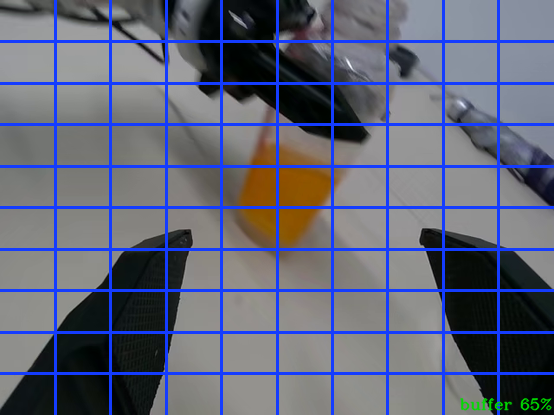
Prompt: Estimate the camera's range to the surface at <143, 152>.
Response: 28.9 centimetres

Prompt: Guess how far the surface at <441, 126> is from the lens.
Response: 55.6 centimetres

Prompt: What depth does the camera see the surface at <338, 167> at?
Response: 20.8 centimetres

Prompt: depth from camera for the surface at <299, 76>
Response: 16.9 centimetres

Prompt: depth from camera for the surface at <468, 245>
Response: 8.1 centimetres

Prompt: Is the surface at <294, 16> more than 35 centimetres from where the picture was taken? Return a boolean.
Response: false

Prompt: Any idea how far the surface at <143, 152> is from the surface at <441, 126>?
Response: 47.9 centimetres

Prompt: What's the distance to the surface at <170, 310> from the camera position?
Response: 8.5 centimetres

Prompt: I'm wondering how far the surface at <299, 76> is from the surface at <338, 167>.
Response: 6.2 centimetres

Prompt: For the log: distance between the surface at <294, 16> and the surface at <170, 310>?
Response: 17.0 centimetres

